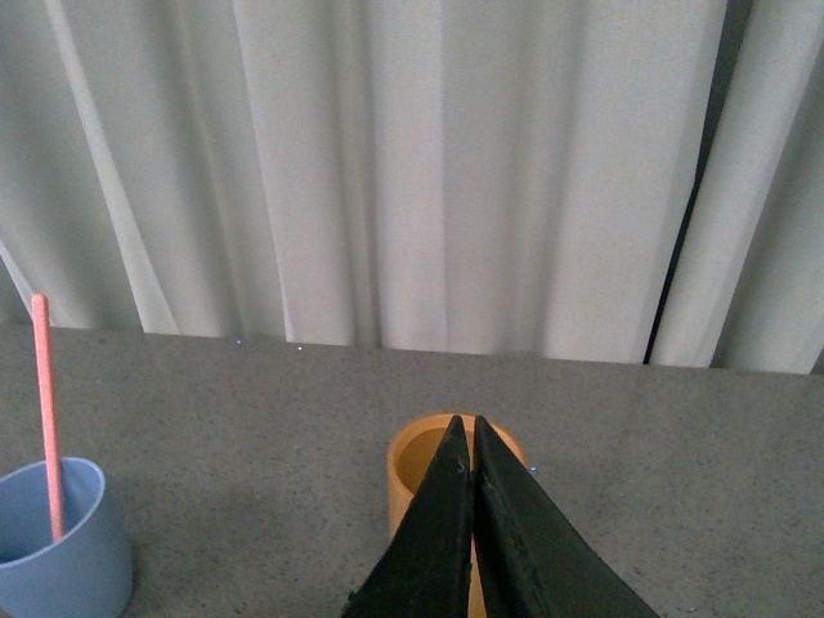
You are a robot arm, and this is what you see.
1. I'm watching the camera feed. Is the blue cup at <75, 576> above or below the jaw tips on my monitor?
In the shot, the blue cup at <75, 576> is below the jaw tips.
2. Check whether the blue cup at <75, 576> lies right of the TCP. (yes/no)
No
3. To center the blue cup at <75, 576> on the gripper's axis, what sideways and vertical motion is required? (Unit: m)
It's 0.210 m left and 0.216 m down.
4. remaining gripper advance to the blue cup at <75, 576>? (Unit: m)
Roughly 0.108 m ahead of the tips.
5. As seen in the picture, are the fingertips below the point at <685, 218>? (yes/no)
Yes.
